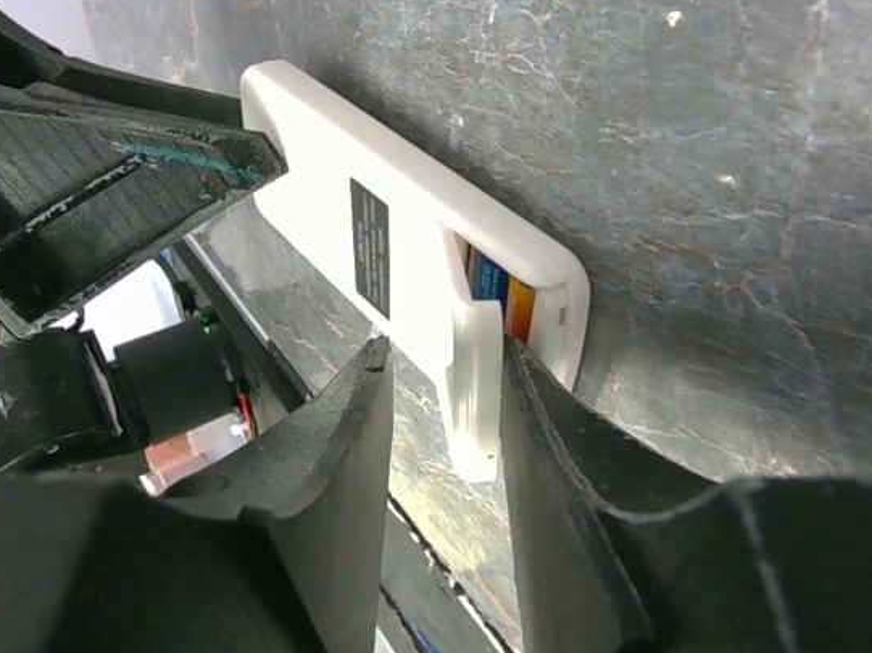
**Compute the distance between the fingertips and the dark label. Give it in millimetres. No need to be exact.**
45 millimeters from the fingertips.

